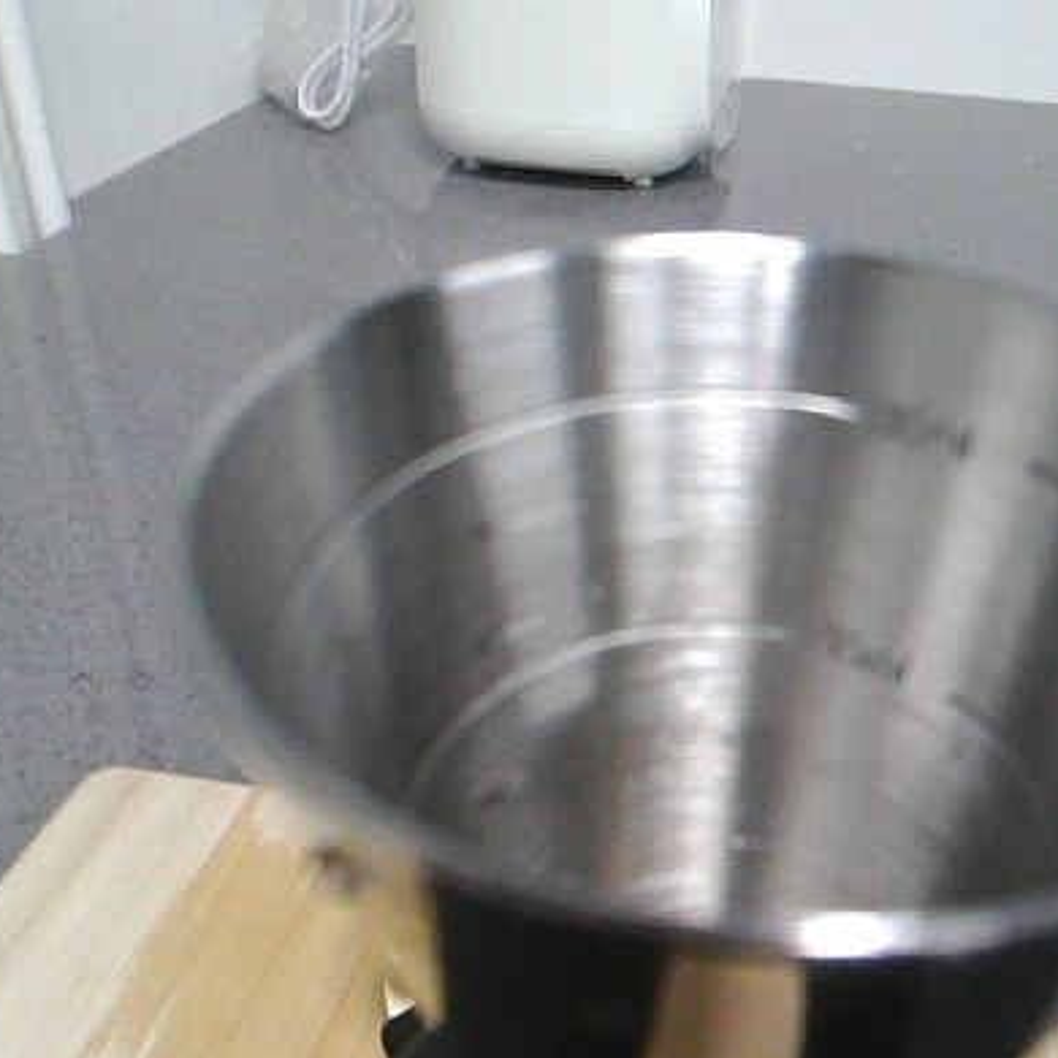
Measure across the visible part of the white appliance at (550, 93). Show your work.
True size ≈ 21.7 cm
Opposite edges: (419, 93), (733, 93)
Size in pixels = 733 - 419 = 314 px
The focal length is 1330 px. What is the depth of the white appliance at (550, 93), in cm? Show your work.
Distance = focal length · true size / size in pixels = 1330 · 21.7 / 314 = 91.9 cm
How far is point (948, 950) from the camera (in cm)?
5.3
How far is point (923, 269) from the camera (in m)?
0.102
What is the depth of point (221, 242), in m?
0.784
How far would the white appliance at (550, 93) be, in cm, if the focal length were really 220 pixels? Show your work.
Distance = focal length · true size / size in pixels = 220 · 21.7 / 314 = 15.2 cm
